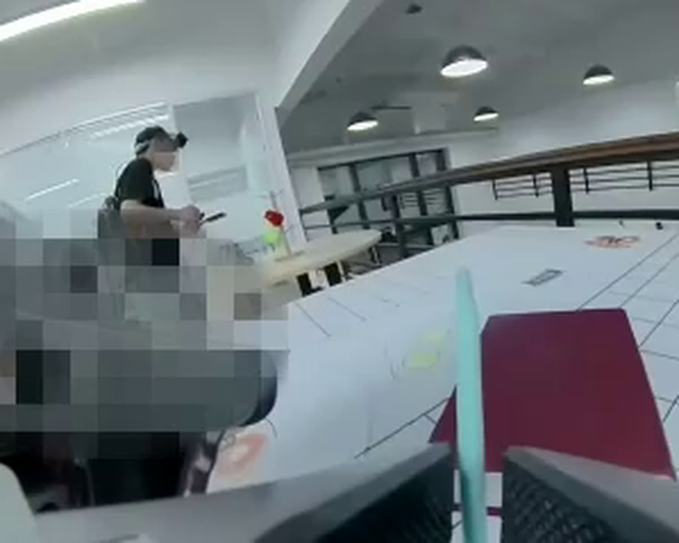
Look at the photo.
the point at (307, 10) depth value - 8.2 feet
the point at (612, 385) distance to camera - 0.6 feet
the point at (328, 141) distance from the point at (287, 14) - 8.9 feet
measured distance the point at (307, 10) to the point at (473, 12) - 8.6 feet
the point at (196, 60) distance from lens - 11.1 feet
